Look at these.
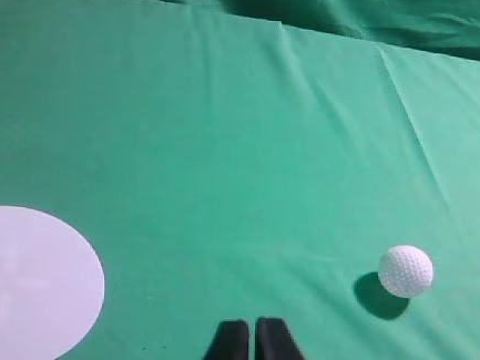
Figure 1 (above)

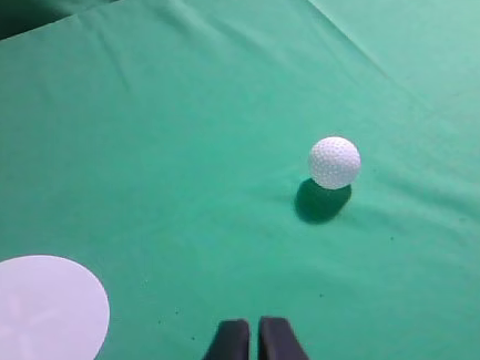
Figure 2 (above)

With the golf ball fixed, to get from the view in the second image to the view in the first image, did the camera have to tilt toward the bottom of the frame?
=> No.
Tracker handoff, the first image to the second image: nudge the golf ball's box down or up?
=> Up.
